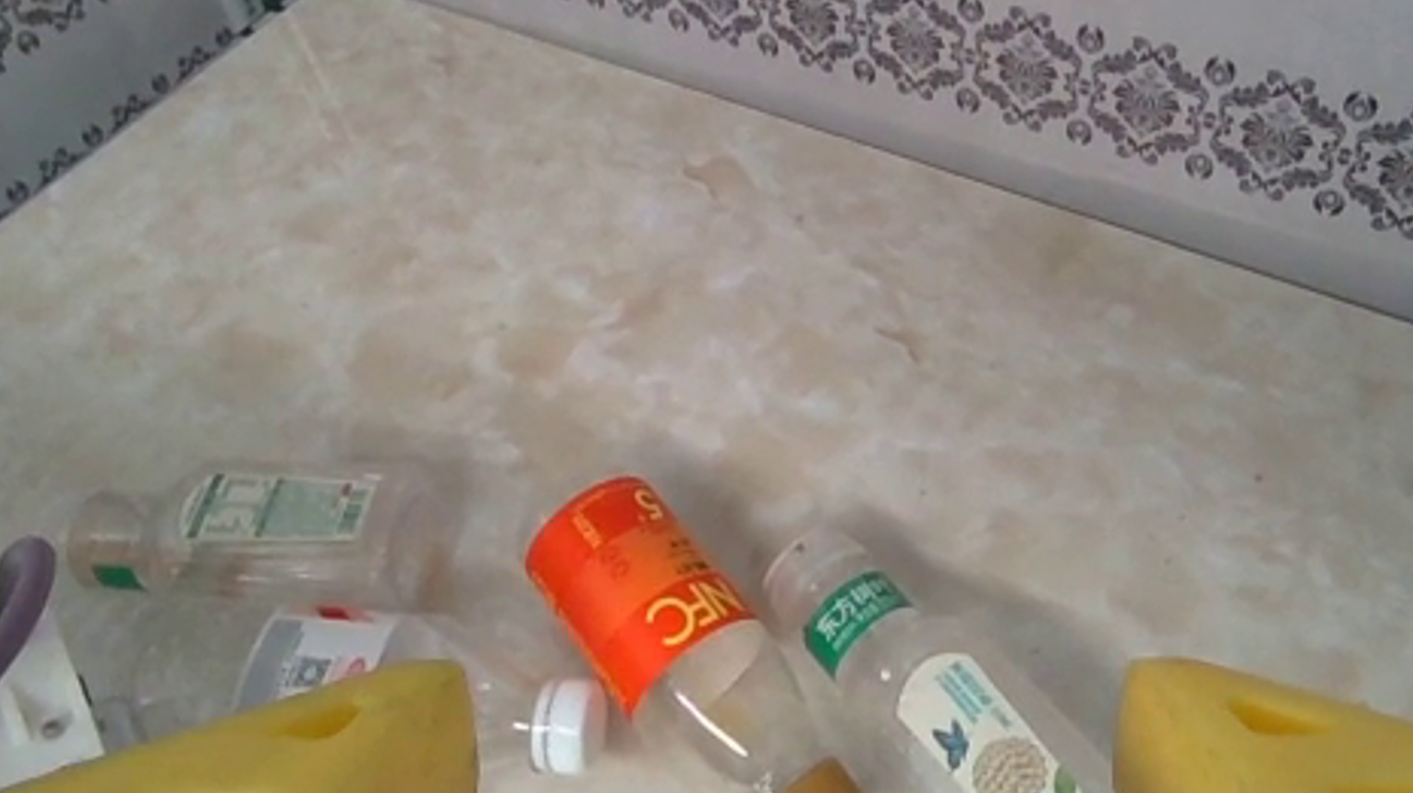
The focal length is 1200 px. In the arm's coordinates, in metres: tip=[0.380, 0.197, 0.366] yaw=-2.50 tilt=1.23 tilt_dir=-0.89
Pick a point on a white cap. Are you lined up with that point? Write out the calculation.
White cap: at (566, 718)
Spot straight below the gripper: below the image
Gap right in the image ≈ -0.108 m
Gap up in the image ≈ 0.139 m
Image right, in the arm's axes = (cos(yaw), sin(yaw)) = (cos(-2.50), sin(-2.50)) = (-0.801, -0.598)
Image up, in the arm's axes = (-sin(yaw), cos(yaw)) = (0.598, -0.801)
Move = gap right · image right + gap up · image up = -0.108 · (-0.801, -0.598) + 0.139 · (0.598, -0.801) = (0.170, -0.047) m
New position = tip + move = (0.380, 0.197) + (0.170, -0.047) = (0.550, 0.150) m
Length of the move = √(0.170² + (-0.047)²) = 0.176 m
Lined up (within 0.02 m)? 0.176 ≥ 0.02, so no
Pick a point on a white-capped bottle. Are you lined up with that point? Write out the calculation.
White-capped bottle: at (1007, 779)
Spot straight below the gripper: below the image
Gap right in the image ≈ 0.039 m
Gap up in the image ≈ 0.107 m
Image right, in the arm's axes = (cos(yaw), sin(yaw)) = (cos(-2.50), sin(-2.50)) = (-0.801, -0.598)
Image up, in the arm's axes = (-sin(yaw), cos(yaw)) = (0.598, -0.801)
Move = gap right · image right + gap up · image up = 0.039 · (-0.801, -0.598) + 0.107 · (0.598, -0.801) = (0.033, -0.109) m
New position = tip + move = (0.380, 0.197) + (0.033, -0.109) = (0.413, 0.088) m
Length of the move = √(0.033² + (-0.109)²) = 0.114 m
Lined up (within 0.02 m)? 0.114 ≥ 0.02, so no
